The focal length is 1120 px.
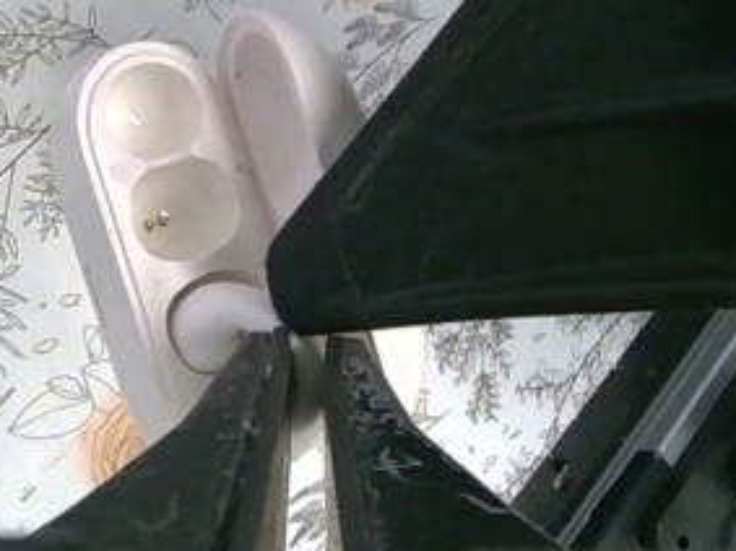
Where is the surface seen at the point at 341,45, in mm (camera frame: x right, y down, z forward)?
(-10, -81, 391)

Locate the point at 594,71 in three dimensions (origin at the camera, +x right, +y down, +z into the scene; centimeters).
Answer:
(2.7, -2.5, 13.5)

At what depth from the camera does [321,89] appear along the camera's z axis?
0.152 meters

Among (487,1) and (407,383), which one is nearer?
(487,1)

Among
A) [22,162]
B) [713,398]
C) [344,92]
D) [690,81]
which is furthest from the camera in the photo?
[713,398]

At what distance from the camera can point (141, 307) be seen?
6.11 inches

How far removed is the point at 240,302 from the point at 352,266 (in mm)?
20

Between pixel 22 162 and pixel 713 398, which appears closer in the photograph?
pixel 22 162

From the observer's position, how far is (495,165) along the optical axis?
0.139m

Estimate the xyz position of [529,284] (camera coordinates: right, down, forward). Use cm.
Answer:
(2.0, 0.1, 14.0)

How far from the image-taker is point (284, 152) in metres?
0.155

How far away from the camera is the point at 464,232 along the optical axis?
0.141 meters

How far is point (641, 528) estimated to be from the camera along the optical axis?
0.433 m

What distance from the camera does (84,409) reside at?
0.333m

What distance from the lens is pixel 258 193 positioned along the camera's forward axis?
16.1 centimetres

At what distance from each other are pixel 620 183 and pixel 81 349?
232mm

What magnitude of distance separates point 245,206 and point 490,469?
26.6 cm

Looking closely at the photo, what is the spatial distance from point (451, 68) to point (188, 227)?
1.80 inches

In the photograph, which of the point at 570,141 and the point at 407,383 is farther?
the point at 407,383

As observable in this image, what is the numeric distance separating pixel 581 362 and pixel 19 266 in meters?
0.215

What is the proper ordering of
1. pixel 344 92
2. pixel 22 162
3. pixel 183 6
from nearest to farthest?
1. pixel 344 92
2. pixel 22 162
3. pixel 183 6

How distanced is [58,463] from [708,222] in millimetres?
241

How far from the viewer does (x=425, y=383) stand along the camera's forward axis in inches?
15.58
